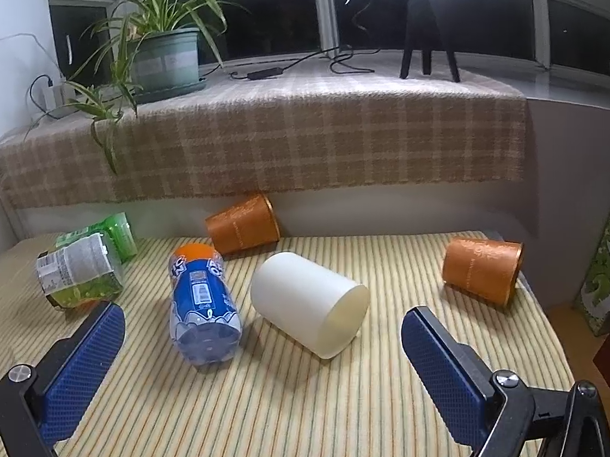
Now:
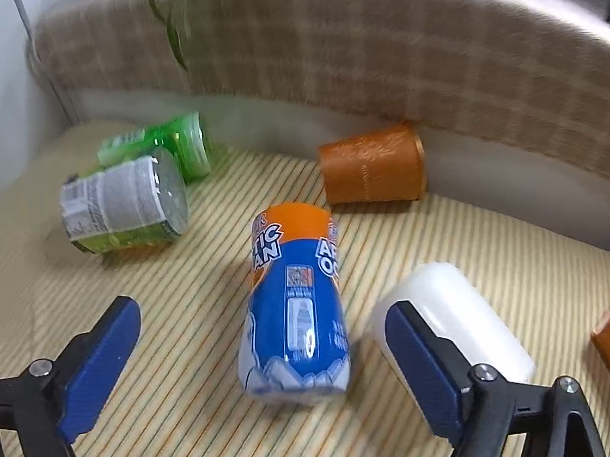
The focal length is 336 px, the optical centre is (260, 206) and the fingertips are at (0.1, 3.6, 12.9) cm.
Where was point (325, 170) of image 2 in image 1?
[211, 232]
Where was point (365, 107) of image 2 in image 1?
[232, 189]
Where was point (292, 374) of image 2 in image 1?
[201, 317]
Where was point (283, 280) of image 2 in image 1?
[188, 279]
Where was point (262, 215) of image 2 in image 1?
[173, 256]
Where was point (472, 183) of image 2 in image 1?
[314, 222]
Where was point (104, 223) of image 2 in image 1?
[70, 278]
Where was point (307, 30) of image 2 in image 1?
[188, 145]
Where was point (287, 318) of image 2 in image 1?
[193, 293]
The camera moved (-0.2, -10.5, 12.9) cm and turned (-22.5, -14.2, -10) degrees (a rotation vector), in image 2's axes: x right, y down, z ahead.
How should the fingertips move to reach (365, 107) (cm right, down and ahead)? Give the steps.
Same point in image 1: (232, 189)
Lens distortion: too large to triangulate
Depth ≈ 28.4 cm
Right of the camera ≈ 9.5 cm
Down from the camera ≈ -8.9 cm
Offset = (right, down, depth) − fingertips = (9.5, -8.9, 28.4) − (0.1, 3.6, 12.9) = (9.4, -12.5, 15.5) cm
If I closed now, would that point be between the fingertips? no
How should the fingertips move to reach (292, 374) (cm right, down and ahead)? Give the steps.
Same point in image 1: (201, 317)
Lens distortion: large, but it has little effect on this depth
Corrected for the turn = (201, 317) rotated by (22.5, 14.2, 10) degrees = (280, 177)
Parallax in y = 177 − 374 = -197 px
Pixels from centre = 177 − 206 = -29 px
Depth = (focal length × move down − pixels from centre × move ahead) / parallax = (336 × (-10.5) − (-29) × 12.9) / (-197) = (-3528 − (-374.1)) / (-197) = -3153.9 / (-197) = 16.0 cm
Right of the camera ≈ 1.7 cm
Down from the camera ≈ 8.8 cm
Offset = (right, down, depth) − fingertips = (1.7, 8.8, 16.0) − (0.1, 3.6, 12.9) = (1.6, 5.2, 3.1) cm
If I closed now, would that point be between the fingertips? no
